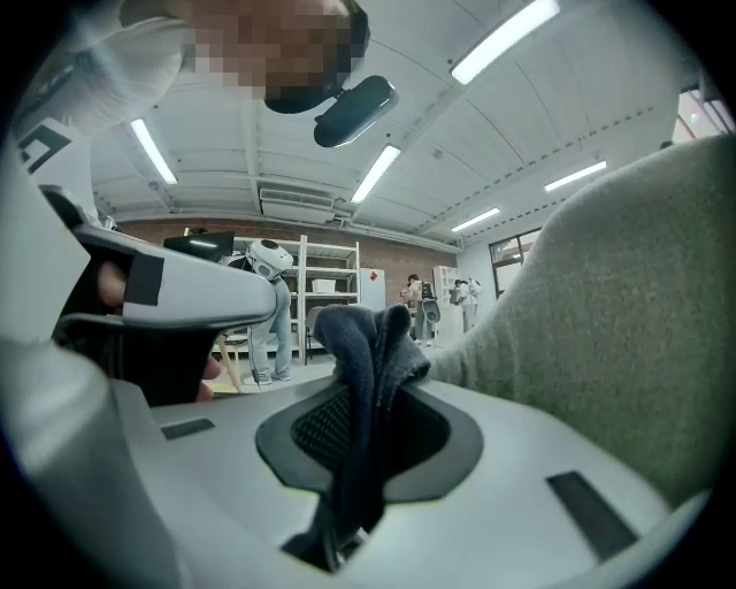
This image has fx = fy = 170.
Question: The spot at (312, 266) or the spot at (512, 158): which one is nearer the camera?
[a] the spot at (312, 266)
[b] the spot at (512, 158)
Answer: [b] the spot at (512, 158)

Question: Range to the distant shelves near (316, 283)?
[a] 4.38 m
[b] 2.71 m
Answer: [b] 2.71 m

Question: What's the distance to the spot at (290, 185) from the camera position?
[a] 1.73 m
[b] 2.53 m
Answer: [b] 2.53 m

